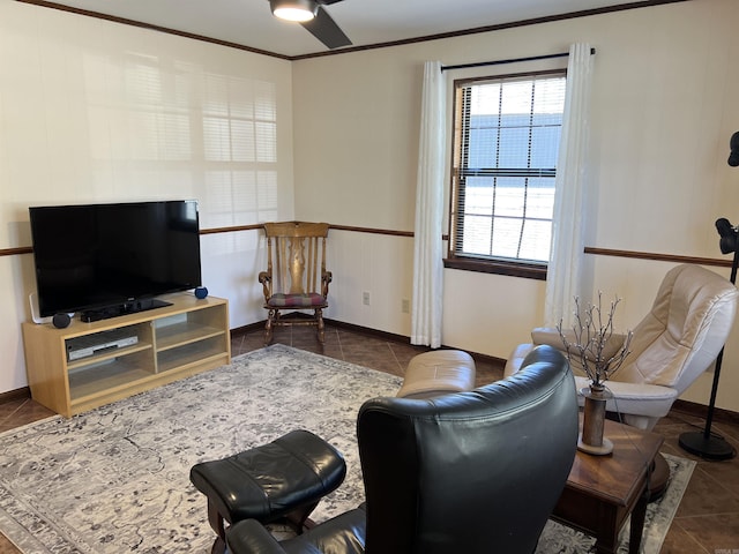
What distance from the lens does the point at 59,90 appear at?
3.65 meters

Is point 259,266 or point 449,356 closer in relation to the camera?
point 449,356

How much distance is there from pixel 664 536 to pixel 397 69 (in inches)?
149

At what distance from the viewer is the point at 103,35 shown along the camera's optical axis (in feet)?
12.6

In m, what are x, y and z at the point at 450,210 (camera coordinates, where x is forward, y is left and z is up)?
(4.48, -0.67, 0.54)

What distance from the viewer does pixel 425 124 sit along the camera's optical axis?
4352 millimetres

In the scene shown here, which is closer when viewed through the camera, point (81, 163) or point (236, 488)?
point (236, 488)

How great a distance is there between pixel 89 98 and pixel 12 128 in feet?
1.86

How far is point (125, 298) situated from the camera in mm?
3836

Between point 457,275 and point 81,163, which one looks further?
point 457,275

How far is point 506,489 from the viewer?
117cm

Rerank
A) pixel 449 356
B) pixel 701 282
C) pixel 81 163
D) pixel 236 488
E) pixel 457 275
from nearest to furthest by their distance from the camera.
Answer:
pixel 236 488, pixel 701 282, pixel 449 356, pixel 81 163, pixel 457 275

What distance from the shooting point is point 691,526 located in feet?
7.83

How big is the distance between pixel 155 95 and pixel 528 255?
3.12m

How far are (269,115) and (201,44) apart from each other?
0.90m

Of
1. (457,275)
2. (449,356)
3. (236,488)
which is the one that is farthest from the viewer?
(457,275)

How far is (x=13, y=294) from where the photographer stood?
3.57 m

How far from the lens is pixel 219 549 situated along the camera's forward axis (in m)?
2.02

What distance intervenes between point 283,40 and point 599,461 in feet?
13.3

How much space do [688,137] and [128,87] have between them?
12.6 ft

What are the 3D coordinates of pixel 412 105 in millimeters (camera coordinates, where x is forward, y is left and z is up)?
(4562, -361, 1430)

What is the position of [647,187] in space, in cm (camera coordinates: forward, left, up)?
(355, -180, 58)

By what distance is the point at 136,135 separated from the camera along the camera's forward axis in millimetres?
4117
